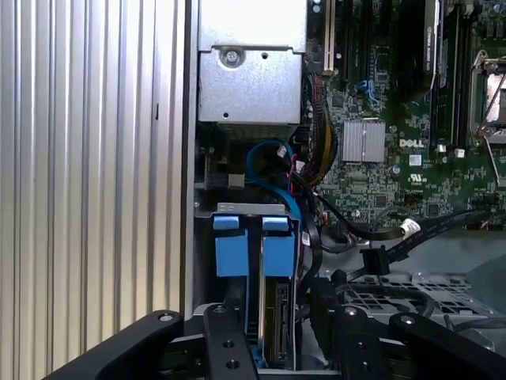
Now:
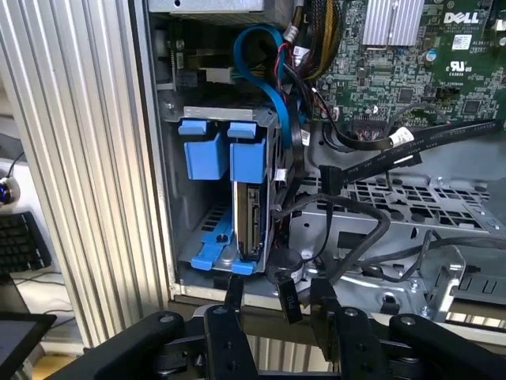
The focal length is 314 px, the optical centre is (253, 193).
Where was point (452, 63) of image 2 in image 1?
[412, 175]
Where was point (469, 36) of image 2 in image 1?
[419, 156]
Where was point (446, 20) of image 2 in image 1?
[401, 145]
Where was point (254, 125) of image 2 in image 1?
[285, 219]
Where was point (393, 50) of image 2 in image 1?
[365, 165]
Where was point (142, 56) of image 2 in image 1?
[189, 156]
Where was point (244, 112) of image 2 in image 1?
[277, 206]
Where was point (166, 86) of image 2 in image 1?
[198, 185]
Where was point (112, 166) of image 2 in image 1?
[83, 282]
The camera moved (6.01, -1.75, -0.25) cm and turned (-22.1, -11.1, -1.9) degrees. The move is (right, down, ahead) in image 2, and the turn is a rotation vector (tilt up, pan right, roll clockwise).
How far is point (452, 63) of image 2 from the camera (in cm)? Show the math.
In image 1: (412, 175)
Lens distortion: small
Without the rotation = (412, 175) rotated by (22.1, 11.1, 1.9) degrees = (526, 39)
Parallax in x = 526 − 452 = 74 px
Pixels from centre = 526 − 253 = 273 px
Depth = (focal length × move right − pixels from centre × move ahead) / parallax = (314 × 6.01 − 273 × (-0.25)) / 74 = (1887.14 − (-68.25)) / 74 = 1955.39 / 74 = 26.4 cm
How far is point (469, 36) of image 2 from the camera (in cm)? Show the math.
In image 1: (419, 156)
Lens distortion: small
Without the rotation = (419, 156) rotated by (22.1, 11.1, 1.9) degrees = (544, 12)
Parallax in x = 544 − 469 = 75 px
Pixels from centre = 544 − 253 = 291 px
Depth = (focal length × move right − pixels from centre × move ahead) / parallax = (314 × 6.01 − 291 × (-0.25)) / 75 = (1887.14 − (-72.75)) / 75 = 1959.89 / 75 = 26.1 cm
